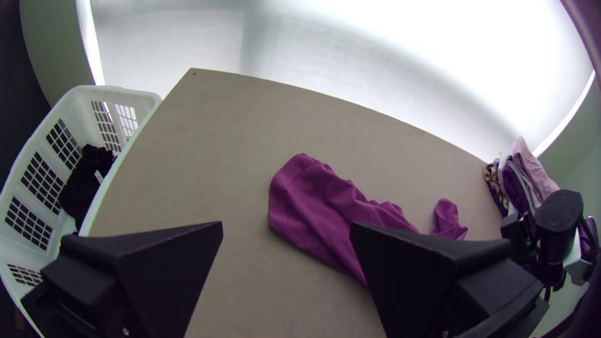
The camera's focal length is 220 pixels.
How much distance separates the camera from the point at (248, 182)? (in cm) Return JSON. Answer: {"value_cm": 31.1}
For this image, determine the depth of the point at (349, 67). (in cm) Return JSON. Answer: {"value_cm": 48.0}
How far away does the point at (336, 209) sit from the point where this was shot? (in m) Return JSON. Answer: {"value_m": 0.296}
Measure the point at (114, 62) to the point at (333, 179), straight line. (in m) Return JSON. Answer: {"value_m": 0.715}
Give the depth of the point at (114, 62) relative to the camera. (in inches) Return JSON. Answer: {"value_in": 17.7}
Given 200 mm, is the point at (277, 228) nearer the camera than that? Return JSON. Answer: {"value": false}
